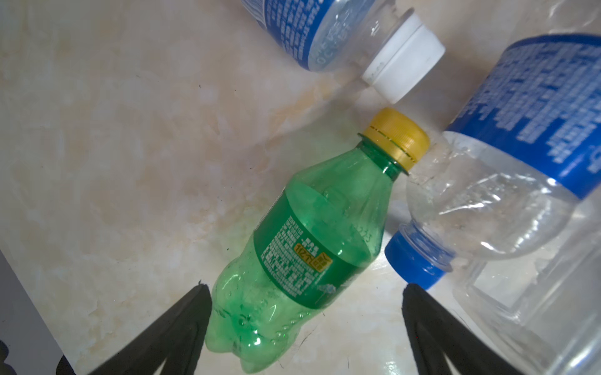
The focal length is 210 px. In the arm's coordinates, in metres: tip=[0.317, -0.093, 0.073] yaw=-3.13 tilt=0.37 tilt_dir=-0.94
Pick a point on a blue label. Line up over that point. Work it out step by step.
Blue label: pixel (532, 109)
Going straight down, the gripper lands at: (304, 294)
Gap right in the picture ≈ 0.083 m
Gap up in the picture ≈ 0.076 m
Picture right, in the arm's axes = (cos(yaw), sin(yaw)) = (cos(-3.13), sin(-3.13)) = (-1.000, -0.012)
Picture up, in the arm's axes = (-sin(yaw), cos(yaw)) = (0.012, -1.000)
Move = gap right × picture right + gap up × picture up = 0.083 × (-1.000, -0.012) + 0.076 × (0.012, -1.000) = (-0.082, -0.077) m
Target = tip + move = (0.317, -0.093) + (-0.082, -0.077) = (0.235, -0.170) m
Length of the move = √((-0.082)² + (-0.077)²) = 0.112 m
Lined up before the move (within 0.02 m)? 0.112 ≥ 0.02, so no
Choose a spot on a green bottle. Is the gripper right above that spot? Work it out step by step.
Green bottle: pixel (312, 233)
Going straight down, the gripper lands at: (304, 294)
Gap right in the picture ≈ 0.004 m
Gap up in the picture ≈ 0.029 m
Picture right, in the arm's axes = (cos(yaw), sin(yaw)) = (cos(-3.13), sin(-3.13)) = (-1.000, -0.012)
Picture up, in the arm's axes = (-sin(yaw), cos(yaw)) = (0.012, -1.000)
Move = gap right × picture right + gap up × picture up = 0.004 × (-1.000, -0.012) + 0.029 × (0.012, -1.000) = (-0.004, -0.029) m
Target = tip + move = (0.317, -0.093) + (-0.004, -0.029) = (0.313, -0.122) m
Length of the move = √((-0.004)² + (-0.029)²) = 0.029 m
Lined up (within 0.02 m)? 0.029 ≥ 0.02, so no
